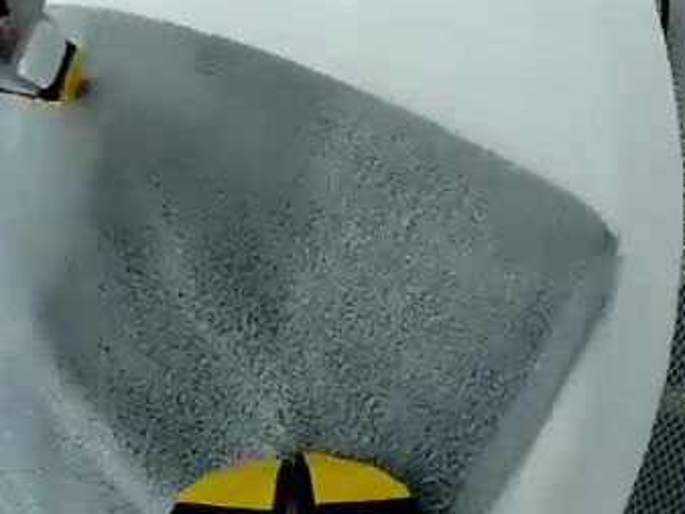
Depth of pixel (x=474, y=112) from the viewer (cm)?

14 cm

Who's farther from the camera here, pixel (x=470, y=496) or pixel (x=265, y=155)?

pixel (x=265, y=155)

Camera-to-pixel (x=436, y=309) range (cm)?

12 cm

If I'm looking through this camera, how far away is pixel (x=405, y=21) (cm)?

15 cm

